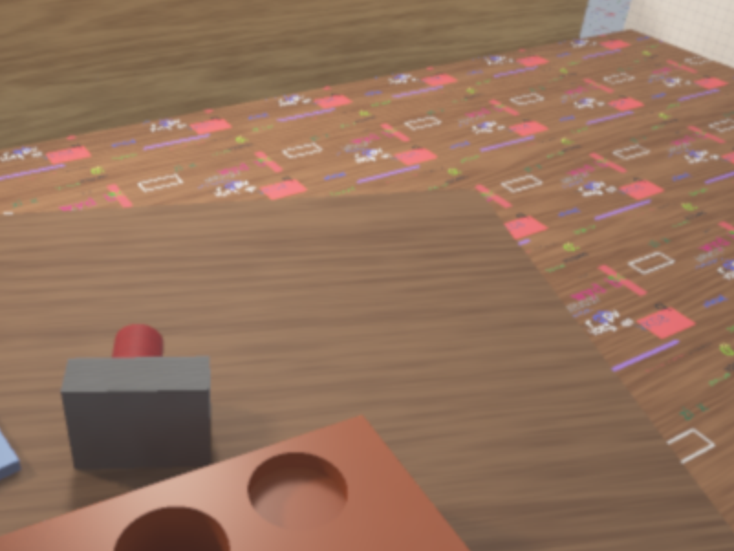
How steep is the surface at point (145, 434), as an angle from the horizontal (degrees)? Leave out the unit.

90

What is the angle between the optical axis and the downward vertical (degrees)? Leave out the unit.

56

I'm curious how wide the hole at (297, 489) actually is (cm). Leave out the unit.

4.8

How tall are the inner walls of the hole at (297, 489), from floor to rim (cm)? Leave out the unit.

1.1

